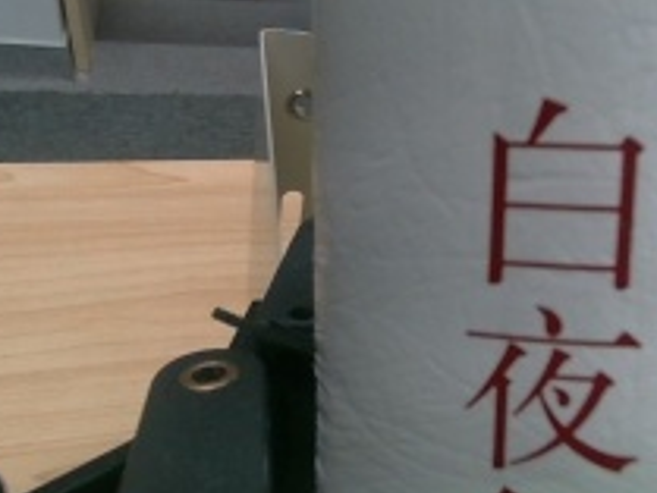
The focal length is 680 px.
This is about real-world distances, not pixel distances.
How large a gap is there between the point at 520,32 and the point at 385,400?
0.117 feet

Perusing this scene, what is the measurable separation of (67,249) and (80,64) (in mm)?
1141

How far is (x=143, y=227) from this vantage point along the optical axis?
357mm

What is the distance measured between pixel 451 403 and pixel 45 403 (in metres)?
0.256

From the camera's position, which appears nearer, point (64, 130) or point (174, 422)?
point (174, 422)

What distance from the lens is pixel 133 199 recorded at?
0.371 meters

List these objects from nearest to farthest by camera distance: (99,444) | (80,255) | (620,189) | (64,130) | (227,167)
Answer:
(620,189) → (99,444) → (80,255) → (227,167) → (64,130)

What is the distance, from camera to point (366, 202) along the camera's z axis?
6.2 centimetres

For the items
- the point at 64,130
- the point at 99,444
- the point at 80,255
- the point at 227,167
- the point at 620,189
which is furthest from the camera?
the point at 64,130

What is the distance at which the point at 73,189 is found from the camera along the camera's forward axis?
0.371 meters

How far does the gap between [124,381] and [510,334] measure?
0.259 m

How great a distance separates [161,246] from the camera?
34.9 cm

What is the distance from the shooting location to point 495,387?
0.201ft

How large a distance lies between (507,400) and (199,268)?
29.1 cm

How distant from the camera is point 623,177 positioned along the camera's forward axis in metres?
0.054

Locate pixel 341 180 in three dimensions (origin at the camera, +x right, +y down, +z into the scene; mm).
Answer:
(1, -6, 63)

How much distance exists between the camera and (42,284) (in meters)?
0.325

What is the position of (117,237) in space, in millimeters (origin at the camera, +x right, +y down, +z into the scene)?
(-101, -5, 350)

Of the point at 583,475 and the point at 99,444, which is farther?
the point at 99,444

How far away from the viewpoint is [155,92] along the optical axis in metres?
1.383

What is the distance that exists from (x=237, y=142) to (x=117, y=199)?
953 mm

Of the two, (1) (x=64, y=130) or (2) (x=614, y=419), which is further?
(1) (x=64, y=130)

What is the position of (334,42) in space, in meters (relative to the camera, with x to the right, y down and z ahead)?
(0.001, -0.018, 0.060)
